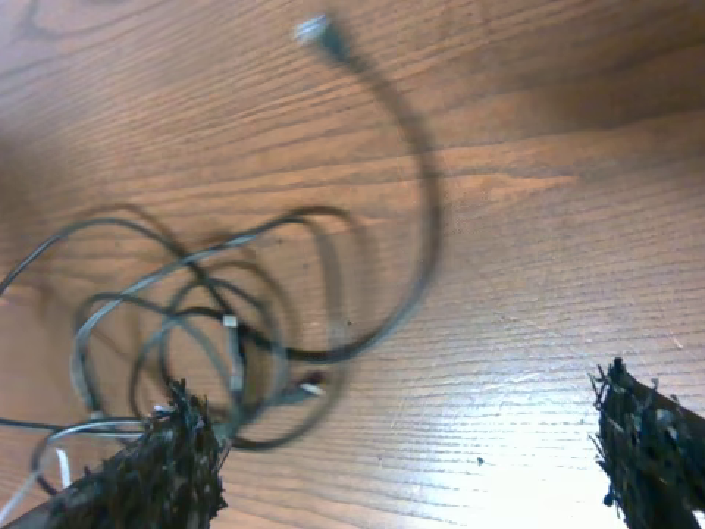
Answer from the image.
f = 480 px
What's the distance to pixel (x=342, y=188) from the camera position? 28.2 centimetres.
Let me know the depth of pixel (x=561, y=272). 21.9 centimetres.
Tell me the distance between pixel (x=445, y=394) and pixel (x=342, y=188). 13.0 centimetres.
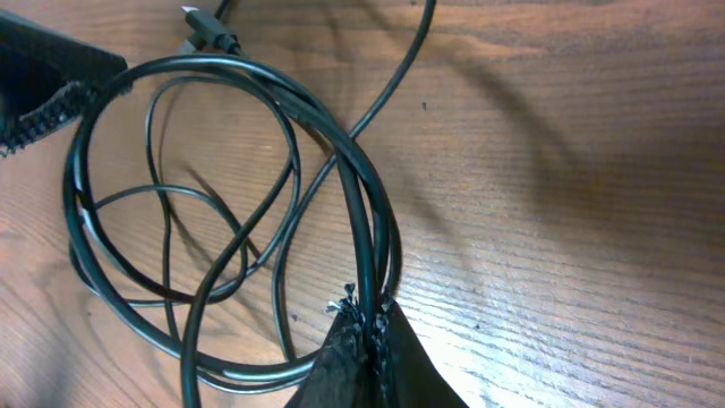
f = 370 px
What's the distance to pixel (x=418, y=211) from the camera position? 18.8 centimetres.
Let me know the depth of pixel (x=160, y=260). 29.4 centimetres.
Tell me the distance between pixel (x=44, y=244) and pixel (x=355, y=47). 41.4 centimetres.
